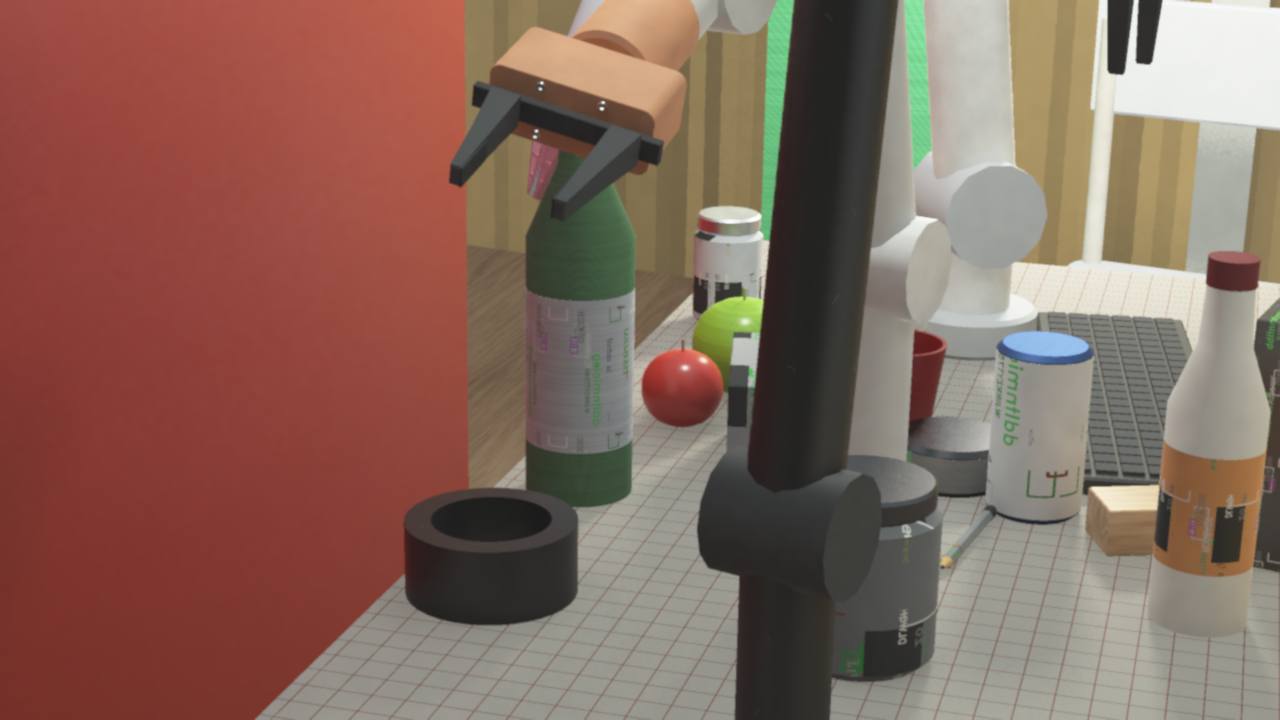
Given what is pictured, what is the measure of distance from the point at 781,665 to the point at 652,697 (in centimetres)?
26.9

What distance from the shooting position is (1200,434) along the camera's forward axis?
4.023ft

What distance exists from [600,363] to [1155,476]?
0.410 m

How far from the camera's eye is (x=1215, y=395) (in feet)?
4.006

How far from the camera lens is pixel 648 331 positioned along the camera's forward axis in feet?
14.107

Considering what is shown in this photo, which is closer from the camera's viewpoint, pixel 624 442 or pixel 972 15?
pixel 624 442

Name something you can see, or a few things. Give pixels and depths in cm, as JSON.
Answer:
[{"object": "can", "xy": [951, 453], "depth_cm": 146.7}]

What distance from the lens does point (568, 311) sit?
1.406m

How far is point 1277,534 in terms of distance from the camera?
135.1 centimetres

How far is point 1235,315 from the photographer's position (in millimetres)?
1215

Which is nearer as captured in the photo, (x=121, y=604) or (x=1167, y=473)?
(x=1167, y=473)

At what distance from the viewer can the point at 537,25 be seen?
15.498 ft

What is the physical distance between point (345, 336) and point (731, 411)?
0.651m

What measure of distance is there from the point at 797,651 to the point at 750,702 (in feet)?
0.115

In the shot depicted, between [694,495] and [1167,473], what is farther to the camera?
[694,495]

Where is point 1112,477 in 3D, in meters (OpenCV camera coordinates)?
(0.338, 0.084, 1.483)

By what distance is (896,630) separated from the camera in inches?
46.51

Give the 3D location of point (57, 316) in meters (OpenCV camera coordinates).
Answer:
(-0.423, -0.032, 1.505)
